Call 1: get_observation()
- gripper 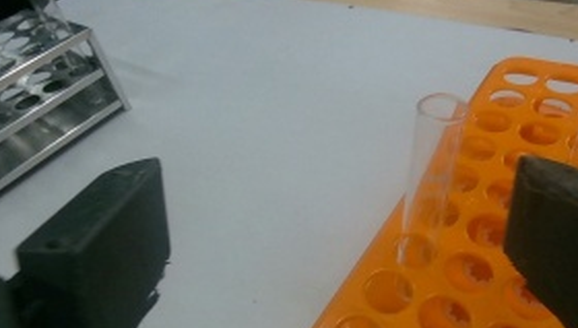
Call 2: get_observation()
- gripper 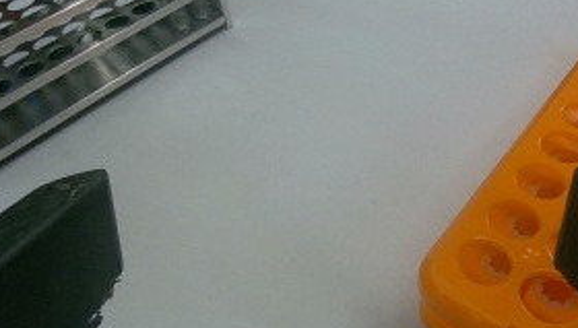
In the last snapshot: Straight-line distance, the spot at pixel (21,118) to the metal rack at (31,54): 5 centimeters.
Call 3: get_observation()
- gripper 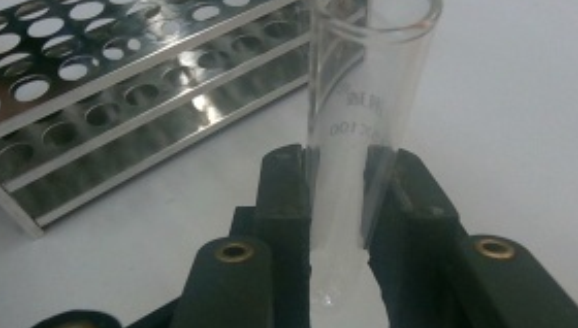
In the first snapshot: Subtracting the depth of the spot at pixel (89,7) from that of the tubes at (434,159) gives -43 centimeters.
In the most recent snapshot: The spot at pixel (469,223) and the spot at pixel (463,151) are 5 centimeters apart.
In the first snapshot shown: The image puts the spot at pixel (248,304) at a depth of 23 centimeters.
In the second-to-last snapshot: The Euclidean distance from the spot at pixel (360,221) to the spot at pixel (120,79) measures 22 centimeters.
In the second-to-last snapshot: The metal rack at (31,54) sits 32 centimeters from the camera.
